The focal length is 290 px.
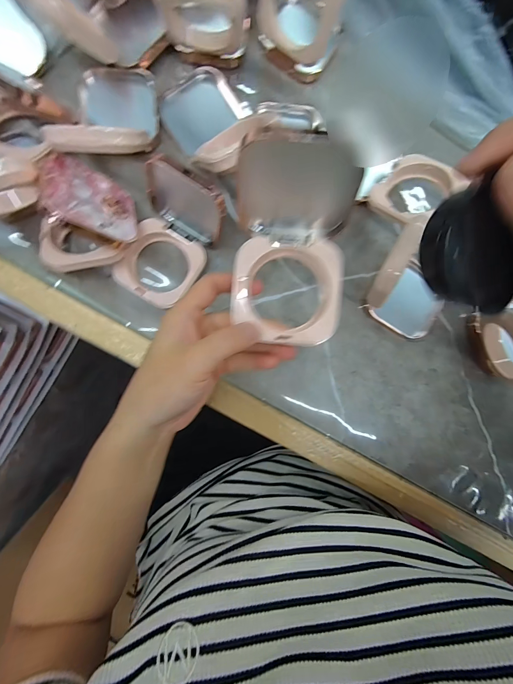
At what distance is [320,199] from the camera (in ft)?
0.772

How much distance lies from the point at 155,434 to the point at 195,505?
16.2 centimetres

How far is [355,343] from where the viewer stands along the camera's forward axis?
1.092 ft

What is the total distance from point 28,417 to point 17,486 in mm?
156

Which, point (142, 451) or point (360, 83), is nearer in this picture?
point (142, 451)

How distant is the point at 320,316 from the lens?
22.0cm

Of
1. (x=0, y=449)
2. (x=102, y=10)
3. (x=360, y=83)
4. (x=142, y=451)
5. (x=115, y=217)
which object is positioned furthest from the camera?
(x=0, y=449)

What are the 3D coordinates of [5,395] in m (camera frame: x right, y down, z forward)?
(-0.326, 0.069, 0.383)

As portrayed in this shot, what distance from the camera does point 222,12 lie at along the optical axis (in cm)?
26.7

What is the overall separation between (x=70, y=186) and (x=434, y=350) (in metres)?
0.397

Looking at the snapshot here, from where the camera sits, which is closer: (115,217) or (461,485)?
(115,217)

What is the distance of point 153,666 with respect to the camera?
17.0cm

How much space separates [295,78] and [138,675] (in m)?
0.535

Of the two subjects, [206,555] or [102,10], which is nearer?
[206,555]

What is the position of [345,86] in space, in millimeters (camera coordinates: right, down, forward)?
(115, -329, 381)

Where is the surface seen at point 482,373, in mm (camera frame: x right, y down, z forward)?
(259, 37, 338)

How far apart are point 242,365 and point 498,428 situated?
321 mm

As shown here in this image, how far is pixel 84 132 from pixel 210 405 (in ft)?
0.843

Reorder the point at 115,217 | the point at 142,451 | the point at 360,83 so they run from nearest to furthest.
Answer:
the point at 142,451
the point at 115,217
the point at 360,83

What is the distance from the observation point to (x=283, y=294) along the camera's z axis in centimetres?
32.8

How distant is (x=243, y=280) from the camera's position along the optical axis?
0.218 m

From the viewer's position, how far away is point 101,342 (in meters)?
0.290

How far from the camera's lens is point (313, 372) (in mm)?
328
